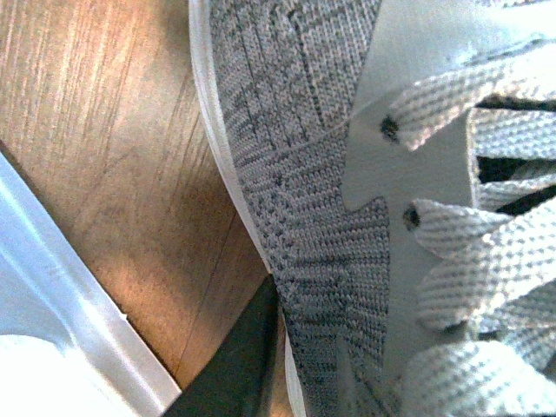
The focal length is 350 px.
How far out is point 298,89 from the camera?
6.9cm

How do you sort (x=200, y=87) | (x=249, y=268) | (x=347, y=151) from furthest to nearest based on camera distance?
1. (x=249, y=268)
2. (x=200, y=87)
3. (x=347, y=151)

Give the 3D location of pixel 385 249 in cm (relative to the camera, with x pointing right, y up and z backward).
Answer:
(2.0, -0.7, -6.5)

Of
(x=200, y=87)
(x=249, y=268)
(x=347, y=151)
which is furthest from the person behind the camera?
(x=249, y=268)

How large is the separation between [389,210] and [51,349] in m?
0.11

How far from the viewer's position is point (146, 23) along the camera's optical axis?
3.68 inches

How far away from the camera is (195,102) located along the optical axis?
10.1cm

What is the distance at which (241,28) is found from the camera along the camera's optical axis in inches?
2.95

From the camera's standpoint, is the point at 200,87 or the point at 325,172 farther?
the point at 200,87

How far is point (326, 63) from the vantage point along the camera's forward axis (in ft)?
0.21

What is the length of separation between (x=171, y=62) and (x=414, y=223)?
79 millimetres

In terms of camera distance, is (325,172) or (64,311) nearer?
(325,172)

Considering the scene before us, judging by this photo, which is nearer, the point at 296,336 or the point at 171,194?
the point at 296,336

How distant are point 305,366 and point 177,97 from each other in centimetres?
8.1

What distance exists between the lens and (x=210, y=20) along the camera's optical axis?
8.5 centimetres

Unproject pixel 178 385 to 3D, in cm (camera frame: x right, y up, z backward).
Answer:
(-3.7, -6.4, -12.9)

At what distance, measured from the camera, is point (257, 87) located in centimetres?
7.6

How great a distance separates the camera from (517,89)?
0.172 ft

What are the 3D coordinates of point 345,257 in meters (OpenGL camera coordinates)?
(0.014, -0.009, -0.071)

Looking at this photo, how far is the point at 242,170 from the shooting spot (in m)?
0.09

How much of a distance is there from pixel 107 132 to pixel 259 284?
69mm

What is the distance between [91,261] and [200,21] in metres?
0.08

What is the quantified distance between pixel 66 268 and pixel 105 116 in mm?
47
